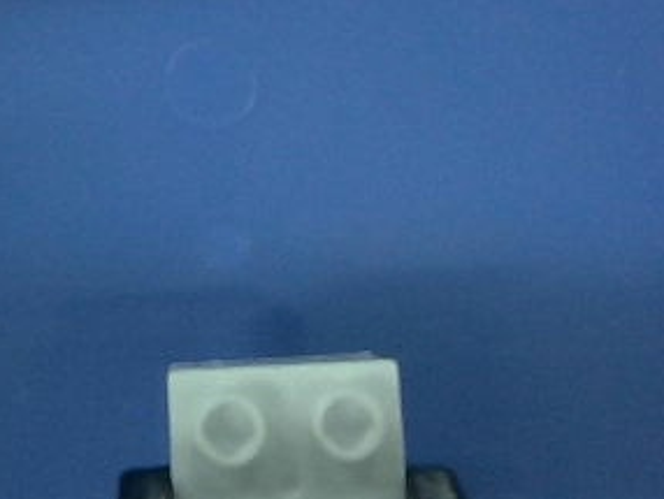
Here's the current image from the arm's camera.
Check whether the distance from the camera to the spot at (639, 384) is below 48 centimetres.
yes
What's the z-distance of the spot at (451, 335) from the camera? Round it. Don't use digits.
nineteen centimetres
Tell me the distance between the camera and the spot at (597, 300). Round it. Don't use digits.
twenty centimetres
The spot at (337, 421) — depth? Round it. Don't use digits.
fifteen centimetres
